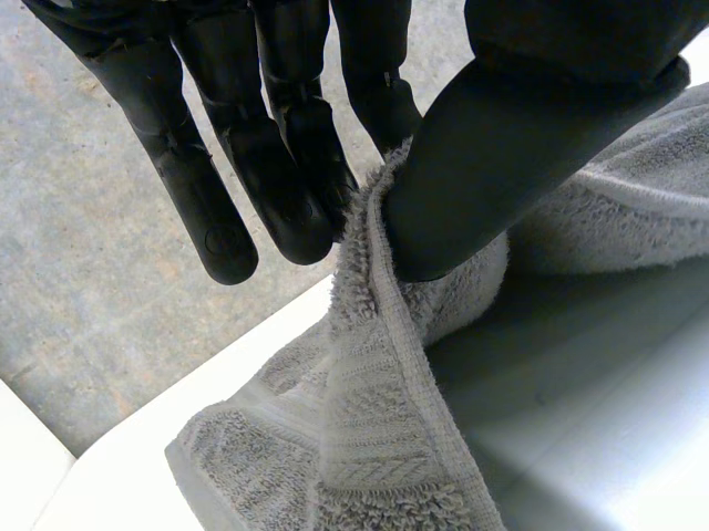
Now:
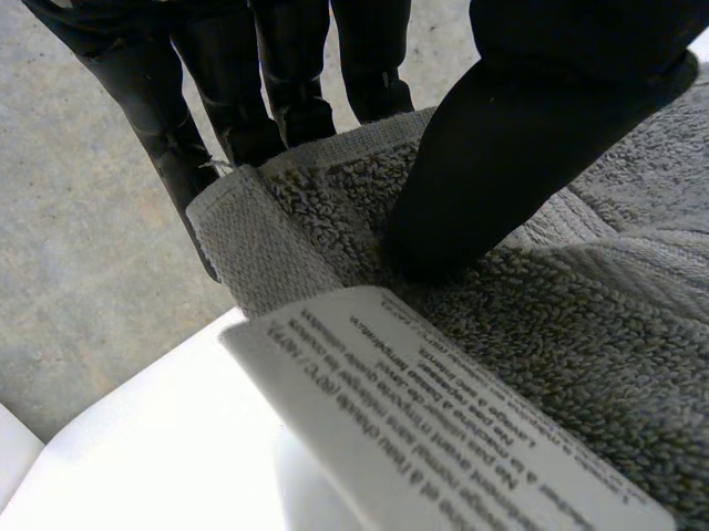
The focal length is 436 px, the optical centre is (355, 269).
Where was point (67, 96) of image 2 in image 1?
[101, 176]
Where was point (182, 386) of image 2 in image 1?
[187, 408]
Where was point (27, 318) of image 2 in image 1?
[65, 353]
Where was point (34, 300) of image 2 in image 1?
[72, 338]
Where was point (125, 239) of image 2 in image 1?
[145, 287]
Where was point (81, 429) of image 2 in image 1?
[106, 445]
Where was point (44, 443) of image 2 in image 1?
[76, 457]
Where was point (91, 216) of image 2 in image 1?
[118, 269]
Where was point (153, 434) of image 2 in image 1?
[162, 444]
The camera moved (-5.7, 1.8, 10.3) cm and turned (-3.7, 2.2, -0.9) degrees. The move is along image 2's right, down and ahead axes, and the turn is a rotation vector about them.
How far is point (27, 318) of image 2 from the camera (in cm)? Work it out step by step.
Match in image 1: (65, 353)
Lens distortion: small
Corrected for the turn = (65, 353) rotated by (3.7, -2.2, 0.9) degrees = (42, 321)
Disparity in x = 42 - 27 = 15 px
Pixels from centre = 42 - 355 = -313 px
Depth = (focal length * move right - pixels from centre * move ahead) / disparity = (436 * (-5.7) - (-313) * 10.3) / 15 = (-2485.2 - (-3223.9)) / 15 = 738.7 / 15 = 49.2 cm
